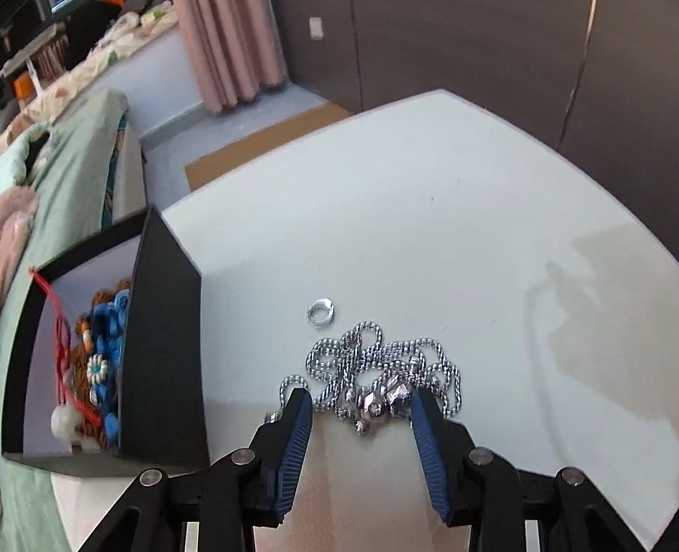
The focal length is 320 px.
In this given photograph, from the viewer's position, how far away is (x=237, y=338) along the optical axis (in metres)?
0.15

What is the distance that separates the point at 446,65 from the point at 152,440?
2.758ft

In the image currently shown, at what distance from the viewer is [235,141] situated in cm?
116.5

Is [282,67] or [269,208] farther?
[282,67]

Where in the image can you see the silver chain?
(378, 367)

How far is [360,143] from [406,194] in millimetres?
69

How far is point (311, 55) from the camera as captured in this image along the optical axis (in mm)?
1132

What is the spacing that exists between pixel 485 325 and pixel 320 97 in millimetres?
1436

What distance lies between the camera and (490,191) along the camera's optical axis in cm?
18.7

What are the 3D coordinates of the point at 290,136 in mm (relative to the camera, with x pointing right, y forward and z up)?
(-186, 1102, 522)

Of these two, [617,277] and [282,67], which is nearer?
[617,277]

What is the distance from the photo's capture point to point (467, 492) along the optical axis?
0.06 metres

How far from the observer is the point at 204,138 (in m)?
1.25

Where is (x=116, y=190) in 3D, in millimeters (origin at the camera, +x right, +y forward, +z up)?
(-553, 630, 229)

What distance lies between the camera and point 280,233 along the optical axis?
189 mm

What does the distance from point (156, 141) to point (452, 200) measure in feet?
5.36

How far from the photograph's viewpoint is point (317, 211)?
0.639 ft

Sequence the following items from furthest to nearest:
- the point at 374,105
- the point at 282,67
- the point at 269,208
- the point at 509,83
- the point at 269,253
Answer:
the point at 282,67
the point at 374,105
the point at 509,83
the point at 269,208
the point at 269,253
